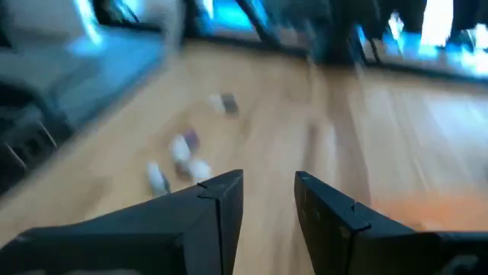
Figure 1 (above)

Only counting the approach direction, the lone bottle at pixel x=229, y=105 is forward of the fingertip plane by 32.5 centimeters.
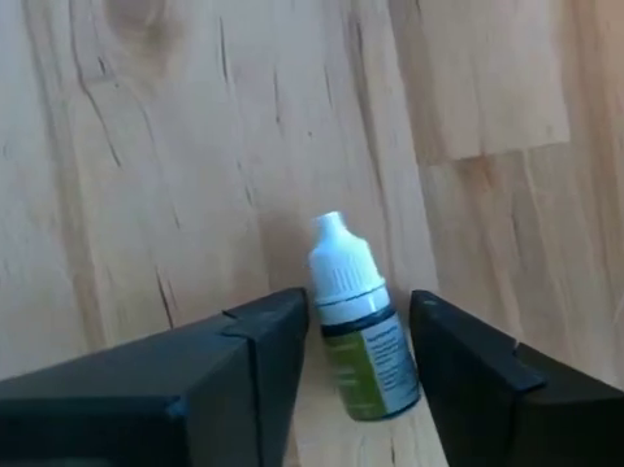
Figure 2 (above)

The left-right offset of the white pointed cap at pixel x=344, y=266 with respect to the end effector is 0.6 centimeters left.
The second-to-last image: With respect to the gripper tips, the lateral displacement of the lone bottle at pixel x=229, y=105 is 4.4 centimeters left.
